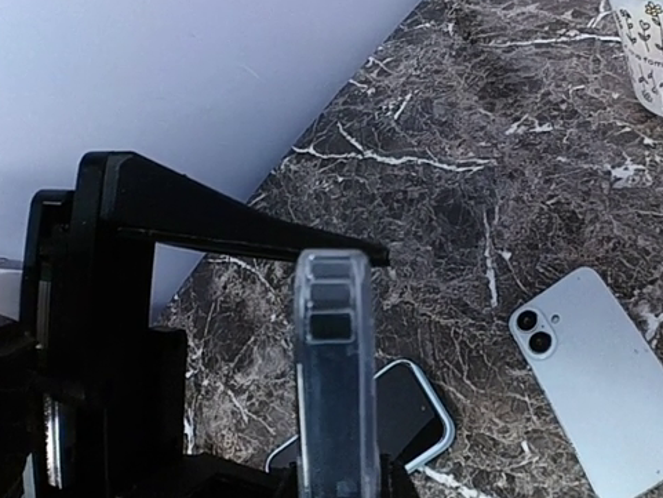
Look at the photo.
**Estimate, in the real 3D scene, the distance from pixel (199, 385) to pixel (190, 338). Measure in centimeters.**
approximately 6.8 cm

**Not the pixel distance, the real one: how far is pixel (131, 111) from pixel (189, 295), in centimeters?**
approximately 24.0 cm

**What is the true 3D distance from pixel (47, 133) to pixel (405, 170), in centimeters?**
approximately 41.7 cm

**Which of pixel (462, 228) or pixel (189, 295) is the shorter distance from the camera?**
pixel (462, 228)

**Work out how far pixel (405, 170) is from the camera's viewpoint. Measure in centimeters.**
approximately 44.6 cm

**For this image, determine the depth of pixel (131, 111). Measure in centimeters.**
approximately 52.7 cm

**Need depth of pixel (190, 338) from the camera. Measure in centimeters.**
approximately 52.2 cm

